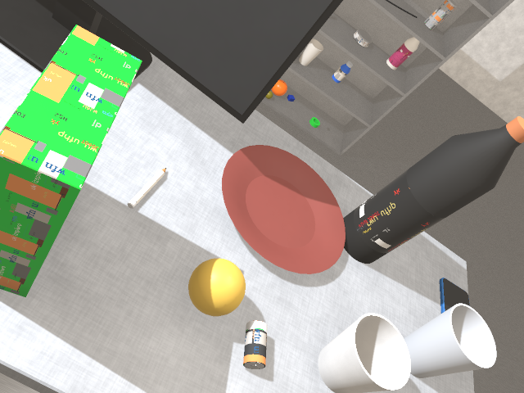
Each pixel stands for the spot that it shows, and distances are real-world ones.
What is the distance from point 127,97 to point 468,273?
2300 millimetres

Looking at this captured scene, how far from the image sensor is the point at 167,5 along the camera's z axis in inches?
23.21

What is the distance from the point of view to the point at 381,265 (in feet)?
2.595

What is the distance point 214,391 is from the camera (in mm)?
519

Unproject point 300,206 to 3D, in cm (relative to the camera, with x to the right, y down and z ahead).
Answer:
(6.1, 1.6, 75.1)

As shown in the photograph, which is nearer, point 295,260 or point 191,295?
point 191,295

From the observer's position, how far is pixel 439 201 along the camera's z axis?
641mm

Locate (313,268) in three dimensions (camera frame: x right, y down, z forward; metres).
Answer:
(0.075, 0.103, 0.676)

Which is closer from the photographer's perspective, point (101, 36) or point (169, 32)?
point (169, 32)

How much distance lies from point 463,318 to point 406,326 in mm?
91

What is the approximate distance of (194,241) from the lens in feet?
2.000

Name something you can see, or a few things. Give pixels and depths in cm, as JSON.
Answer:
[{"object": "cup", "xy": [373, 354], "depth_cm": 62.2}, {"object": "pencil", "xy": [146, 188], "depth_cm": 60.3}]

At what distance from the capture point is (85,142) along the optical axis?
34.9 centimetres

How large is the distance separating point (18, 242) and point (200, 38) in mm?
345

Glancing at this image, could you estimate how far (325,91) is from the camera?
2205mm

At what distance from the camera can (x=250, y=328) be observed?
1.849 ft

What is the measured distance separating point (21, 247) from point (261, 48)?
359 mm

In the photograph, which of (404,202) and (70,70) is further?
(404,202)
